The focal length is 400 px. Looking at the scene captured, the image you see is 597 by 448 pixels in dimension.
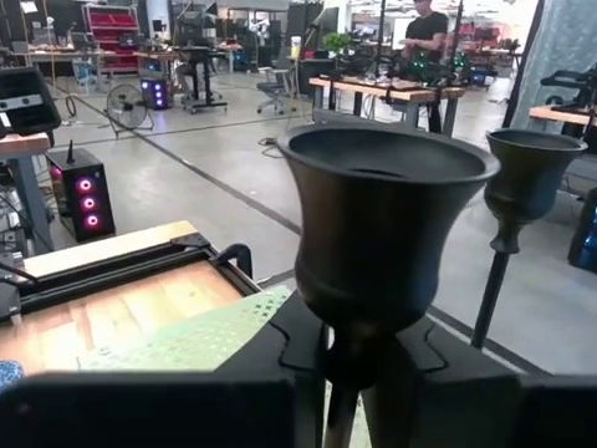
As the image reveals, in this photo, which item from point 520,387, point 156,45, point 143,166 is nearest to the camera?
point 520,387

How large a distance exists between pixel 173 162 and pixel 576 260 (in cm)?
341.5

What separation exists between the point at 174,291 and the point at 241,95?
554.7 cm

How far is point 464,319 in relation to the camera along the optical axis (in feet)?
6.322

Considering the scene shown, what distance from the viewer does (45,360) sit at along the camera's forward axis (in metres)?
0.536

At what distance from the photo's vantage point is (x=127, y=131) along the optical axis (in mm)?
4973

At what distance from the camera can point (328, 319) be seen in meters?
0.075

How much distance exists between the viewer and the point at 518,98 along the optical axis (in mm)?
4676

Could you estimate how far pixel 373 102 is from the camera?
383.9cm

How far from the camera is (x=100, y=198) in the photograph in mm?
2516

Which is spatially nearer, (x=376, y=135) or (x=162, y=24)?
(x=376, y=135)

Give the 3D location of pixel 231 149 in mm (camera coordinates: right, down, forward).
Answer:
(-727, -812, 4437)

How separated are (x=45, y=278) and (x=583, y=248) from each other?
2655mm

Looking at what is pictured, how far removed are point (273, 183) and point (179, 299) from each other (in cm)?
294.4

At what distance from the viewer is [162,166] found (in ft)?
12.821

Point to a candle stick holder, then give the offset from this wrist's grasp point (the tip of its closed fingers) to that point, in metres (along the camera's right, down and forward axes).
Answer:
(387,218), offset (0.002, -0.019, -0.046)

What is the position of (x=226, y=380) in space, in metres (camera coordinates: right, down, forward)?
(-0.006, 0.013, 0.035)

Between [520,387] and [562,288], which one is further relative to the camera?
[562,288]
